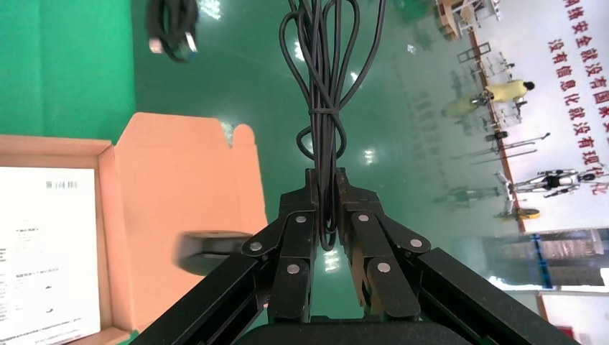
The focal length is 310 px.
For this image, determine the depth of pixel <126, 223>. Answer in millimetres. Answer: About 381 millimetres
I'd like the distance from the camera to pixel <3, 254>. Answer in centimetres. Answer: About 33 centimetres
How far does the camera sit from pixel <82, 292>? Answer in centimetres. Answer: About 37 centimetres
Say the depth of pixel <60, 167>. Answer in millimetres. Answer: About 386 millimetres
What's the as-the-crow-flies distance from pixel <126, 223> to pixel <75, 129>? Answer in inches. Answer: About 6 inches
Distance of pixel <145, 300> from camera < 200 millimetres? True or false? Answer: False
